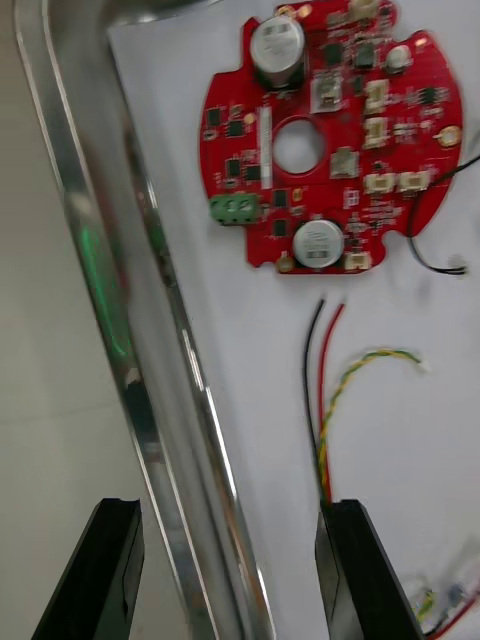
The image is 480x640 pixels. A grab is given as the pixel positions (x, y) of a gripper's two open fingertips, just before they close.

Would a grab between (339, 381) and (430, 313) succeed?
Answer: No

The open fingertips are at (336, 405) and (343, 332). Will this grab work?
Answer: No

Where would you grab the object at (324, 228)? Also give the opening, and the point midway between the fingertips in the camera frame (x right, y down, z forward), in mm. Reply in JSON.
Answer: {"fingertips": [[265, 242], [372, 244]], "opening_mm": 38, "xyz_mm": [31, -27, 142]}

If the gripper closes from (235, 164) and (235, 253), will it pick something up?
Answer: Yes

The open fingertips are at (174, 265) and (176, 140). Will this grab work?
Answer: No

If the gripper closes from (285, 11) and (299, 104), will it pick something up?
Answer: Yes

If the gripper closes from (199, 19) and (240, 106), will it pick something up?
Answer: No

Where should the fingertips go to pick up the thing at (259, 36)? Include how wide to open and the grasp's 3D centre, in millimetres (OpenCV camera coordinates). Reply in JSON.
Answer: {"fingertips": [[224, 82], [337, 41]], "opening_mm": 39, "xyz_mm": [16, -87, 132]}

